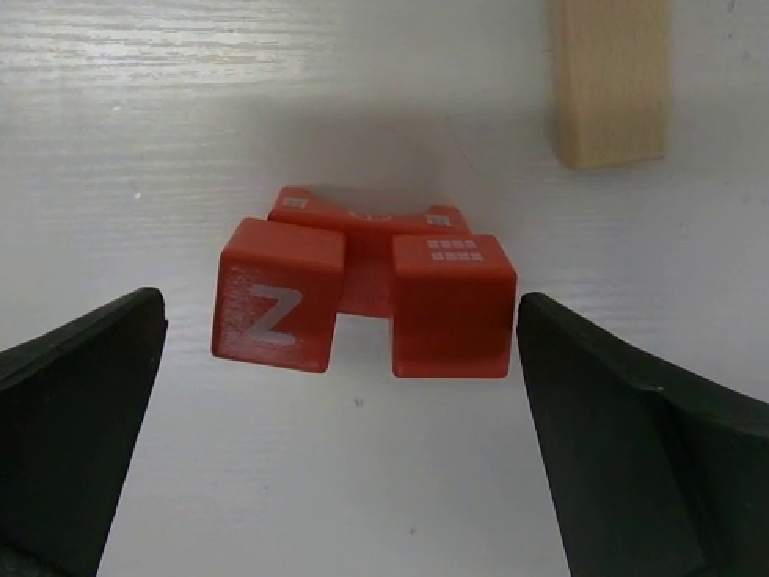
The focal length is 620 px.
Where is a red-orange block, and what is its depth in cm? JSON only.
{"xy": [280, 270], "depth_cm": 14.8}
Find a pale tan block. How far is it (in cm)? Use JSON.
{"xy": [608, 2], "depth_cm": 17.0}
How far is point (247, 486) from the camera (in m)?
0.236
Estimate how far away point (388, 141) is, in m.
0.197
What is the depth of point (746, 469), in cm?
6.1
